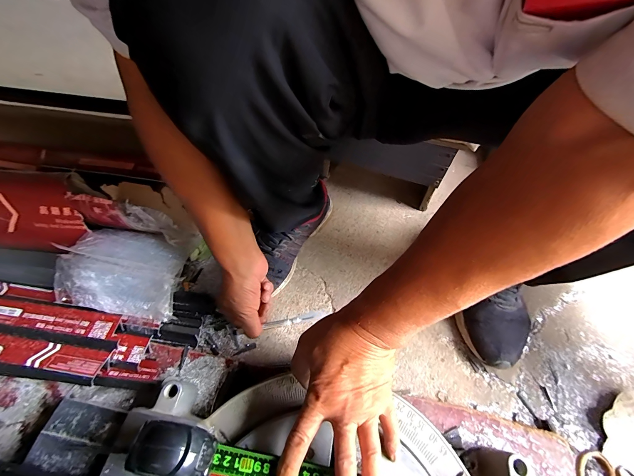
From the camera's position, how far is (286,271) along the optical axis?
52.1 cm

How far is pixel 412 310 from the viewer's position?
25.1cm

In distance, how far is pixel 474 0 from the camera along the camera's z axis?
0.601 feet

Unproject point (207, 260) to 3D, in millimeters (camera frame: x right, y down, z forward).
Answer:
(-216, 44, 558)

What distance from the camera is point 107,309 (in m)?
0.406

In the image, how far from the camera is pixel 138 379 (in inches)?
15.23

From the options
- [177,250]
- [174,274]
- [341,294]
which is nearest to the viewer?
[174,274]

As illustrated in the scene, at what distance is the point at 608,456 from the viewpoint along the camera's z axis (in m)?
0.396

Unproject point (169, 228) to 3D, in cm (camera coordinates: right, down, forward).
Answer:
(-22.8, -1.5, 43.9)

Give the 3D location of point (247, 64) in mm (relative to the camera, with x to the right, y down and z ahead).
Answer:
(-37, -92, 149)

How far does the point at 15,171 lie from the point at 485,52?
672mm

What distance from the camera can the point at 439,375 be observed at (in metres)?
0.454

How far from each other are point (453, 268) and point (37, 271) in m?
0.592

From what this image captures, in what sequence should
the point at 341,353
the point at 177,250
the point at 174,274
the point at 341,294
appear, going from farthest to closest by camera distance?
the point at 341,294
the point at 177,250
the point at 174,274
the point at 341,353

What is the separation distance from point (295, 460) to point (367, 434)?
72 millimetres

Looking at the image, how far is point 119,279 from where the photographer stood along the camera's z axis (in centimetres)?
38.4

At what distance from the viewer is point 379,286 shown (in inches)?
10.94

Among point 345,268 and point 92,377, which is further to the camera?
point 345,268

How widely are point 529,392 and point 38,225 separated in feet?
2.614

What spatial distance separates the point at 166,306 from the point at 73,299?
0.423ft

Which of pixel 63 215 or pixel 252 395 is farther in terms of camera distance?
pixel 63 215

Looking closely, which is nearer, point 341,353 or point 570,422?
point 341,353

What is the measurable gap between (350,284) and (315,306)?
0.081 meters
